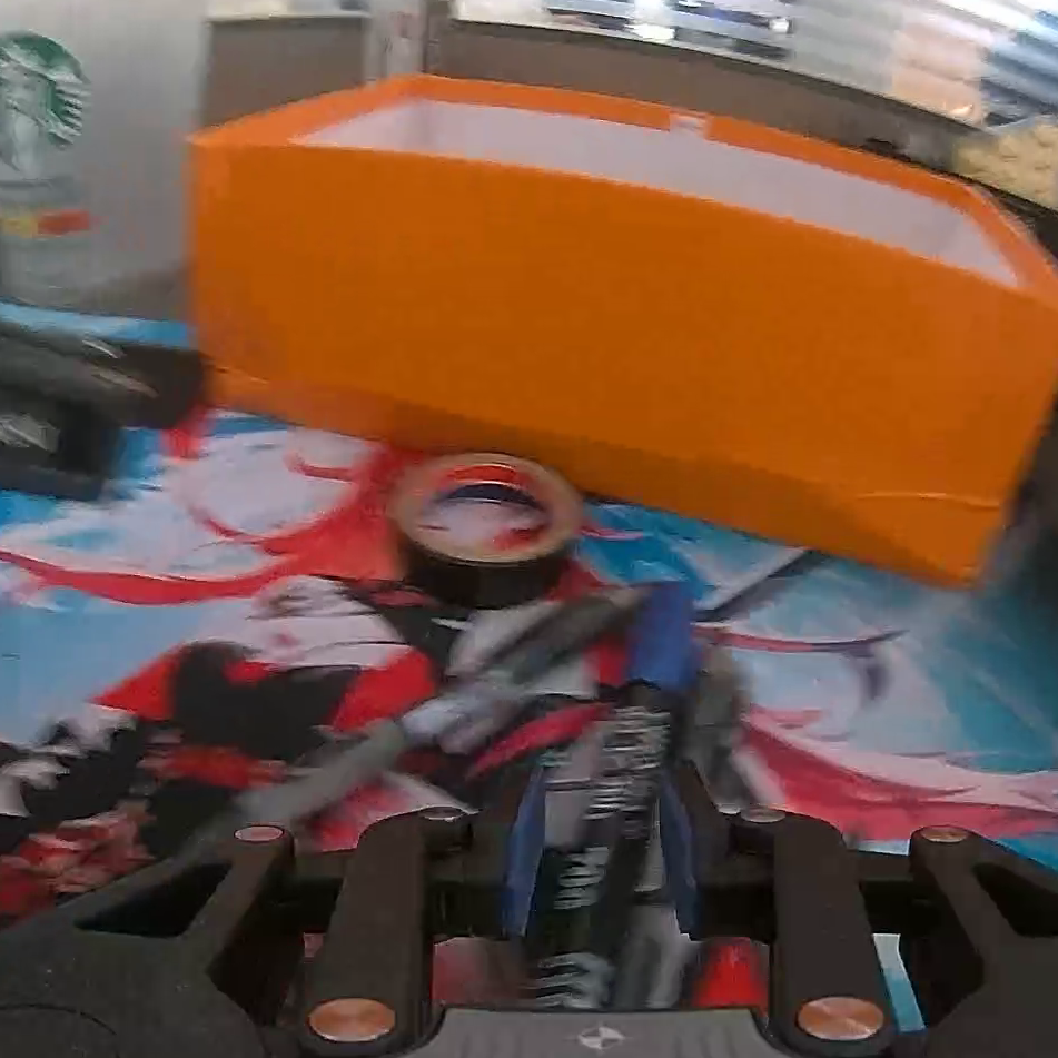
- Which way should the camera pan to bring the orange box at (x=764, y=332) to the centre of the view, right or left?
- Right.
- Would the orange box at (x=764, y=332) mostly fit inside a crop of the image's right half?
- Yes.
